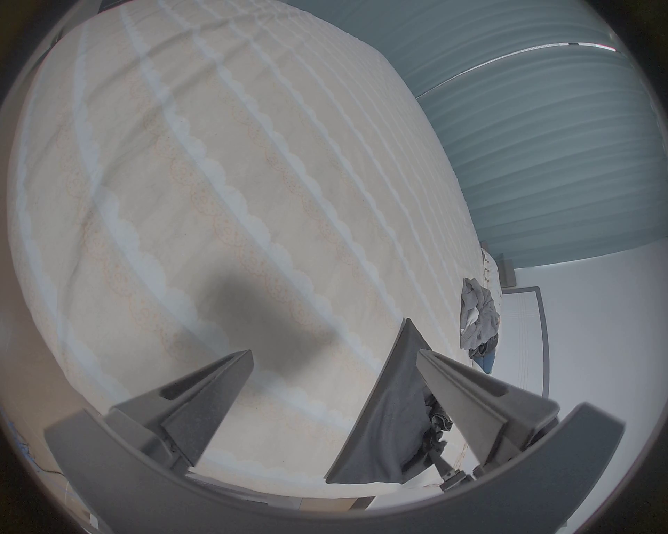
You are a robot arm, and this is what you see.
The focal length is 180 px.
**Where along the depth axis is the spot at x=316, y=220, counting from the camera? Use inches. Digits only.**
6.7

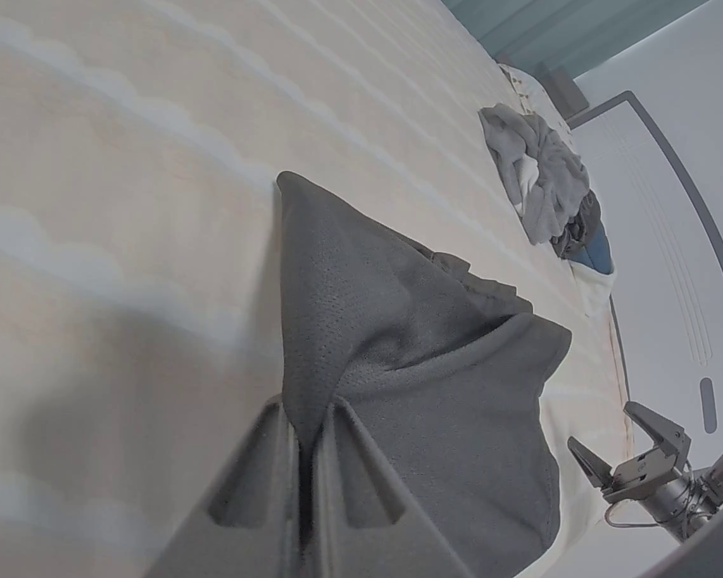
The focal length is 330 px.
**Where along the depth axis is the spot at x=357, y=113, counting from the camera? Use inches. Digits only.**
8.8

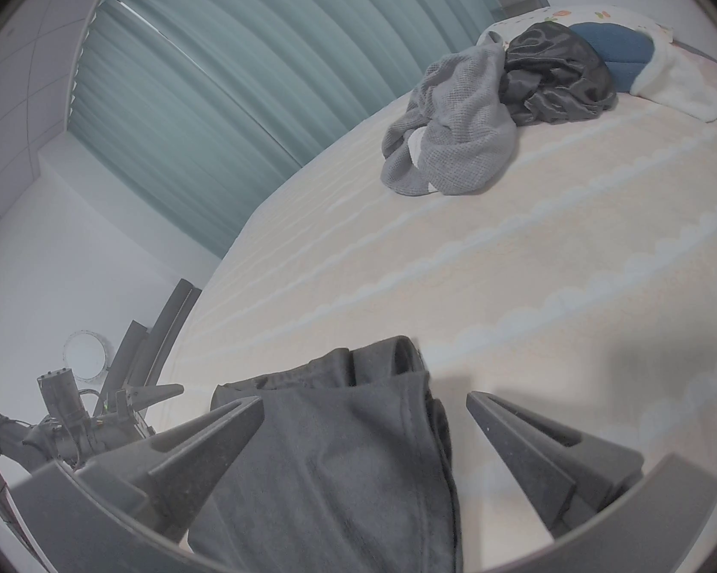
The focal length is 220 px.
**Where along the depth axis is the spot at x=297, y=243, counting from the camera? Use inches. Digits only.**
16.1

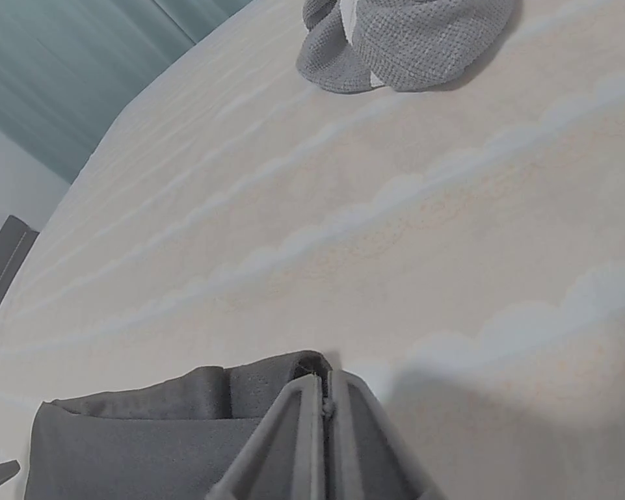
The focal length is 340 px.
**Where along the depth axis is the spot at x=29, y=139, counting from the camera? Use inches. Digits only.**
71.5

